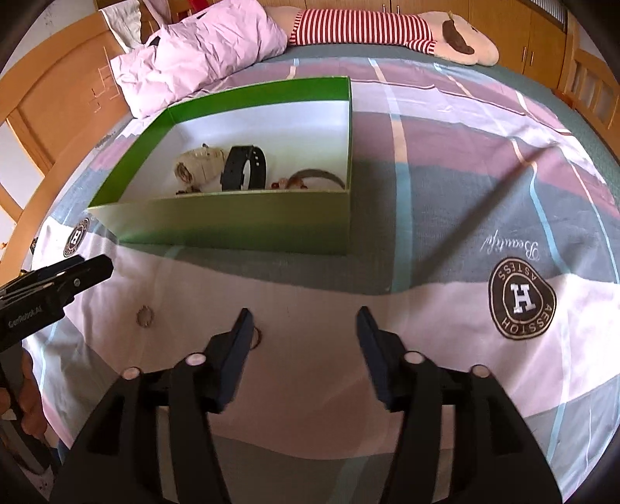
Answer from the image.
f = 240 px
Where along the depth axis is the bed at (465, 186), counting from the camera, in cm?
Estimated at 21.0 cm.
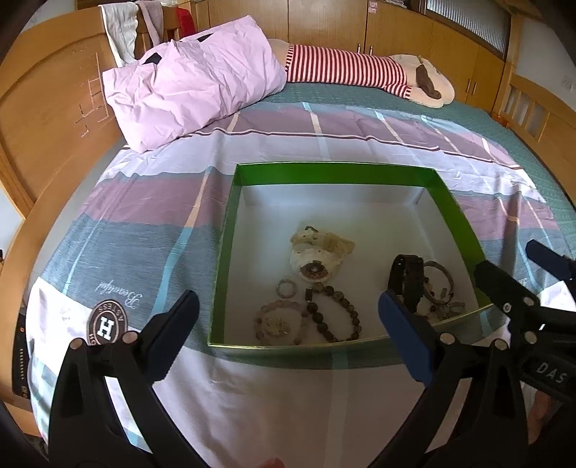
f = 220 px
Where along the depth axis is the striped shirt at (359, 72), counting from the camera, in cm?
Estimated at 70.3 cm.
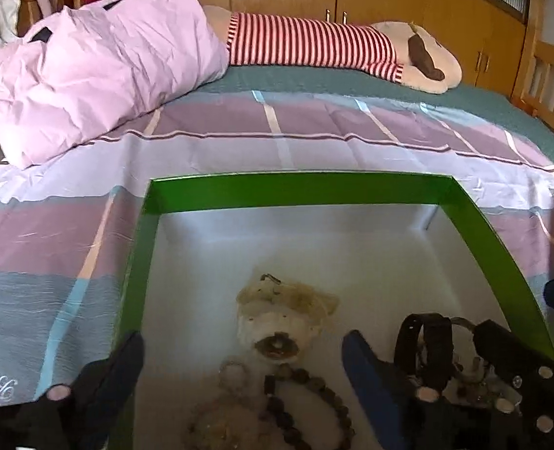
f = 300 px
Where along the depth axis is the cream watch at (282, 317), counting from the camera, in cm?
Estimated at 17.5 cm.
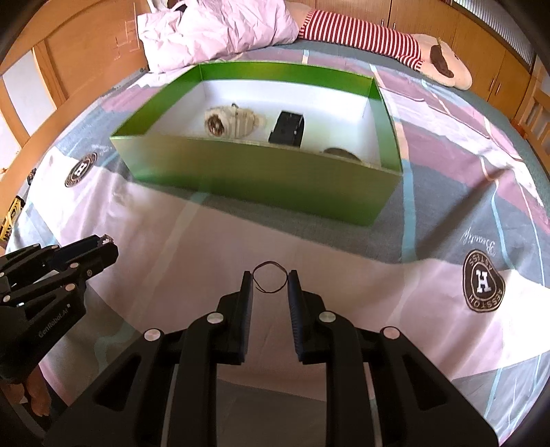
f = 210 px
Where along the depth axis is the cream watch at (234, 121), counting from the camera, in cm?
Estimated at 22.4 cm.
